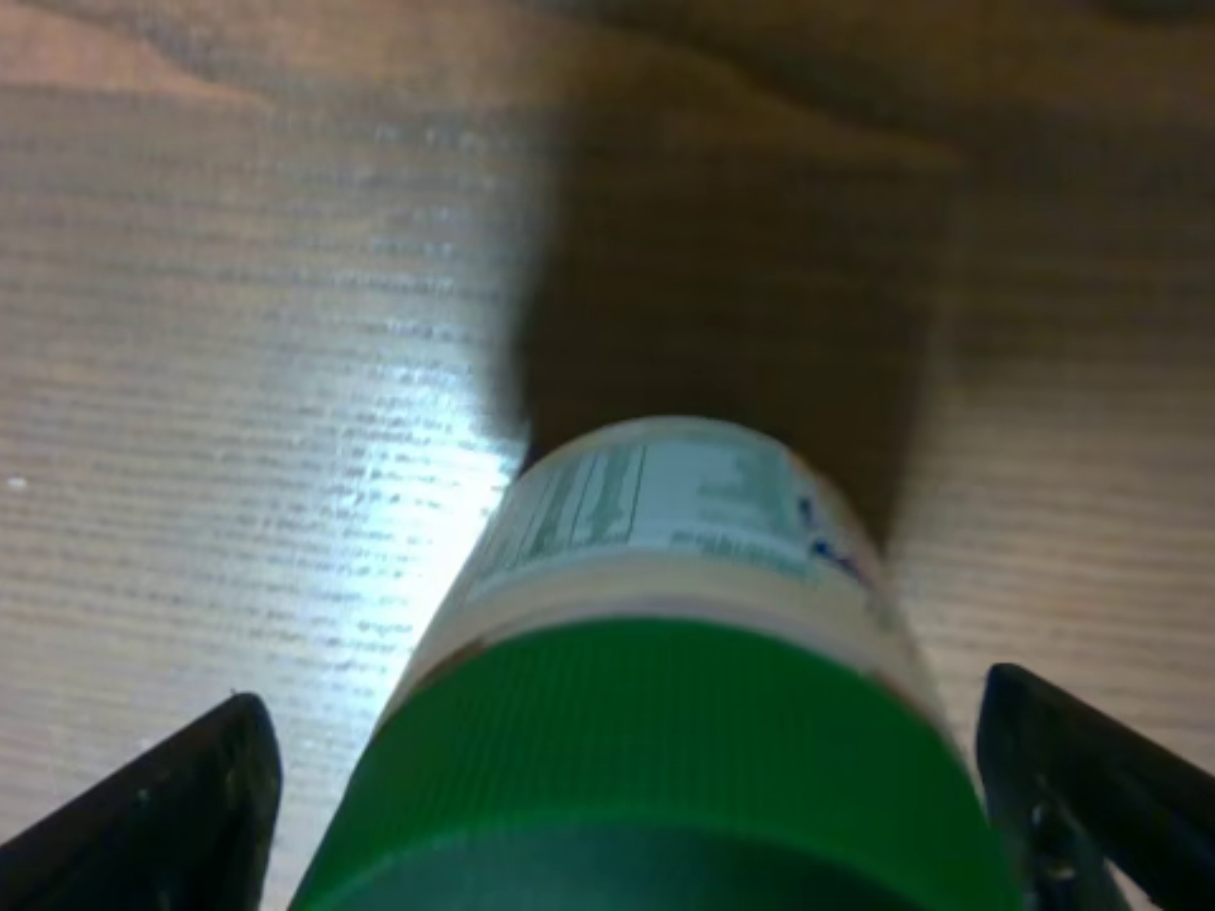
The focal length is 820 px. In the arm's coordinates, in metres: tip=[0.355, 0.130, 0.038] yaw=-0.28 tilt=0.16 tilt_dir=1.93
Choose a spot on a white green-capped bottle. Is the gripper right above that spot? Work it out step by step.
White green-capped bottle: at (666, 737)
Spot straight below the gripper: (636, 572)
Error right in the image ~ 0.007 m
Error up in the image ~ 0.021 m, after correcting for the viewing angle (in raw pixels, the point is below the landing spot)
Image right, in the arm's axes = (cos(yaw), sin(yaw)) = (cos(-0.28), sin(-0.28)) = (0.961, -0.276)
Image up, in the arm's axes = (-sin(yaw), cos(yaw)) = (0.276, 0.961)
Move = error right * image right + error up * image up = 0.007 * (0.961, -0.276) + 0.021 * (0.276, 0.961) = (0.013, 0.018) m
New position = tip + move = (0.355, 0.130) + (0.013, 0.018) = (0.368, 0.148) m
Distance to move = sqrt(0.013**2 + 0.018**2) = 0.022 m
Lined up (within 0.02 m)? 0.022 >= 0.02, so no
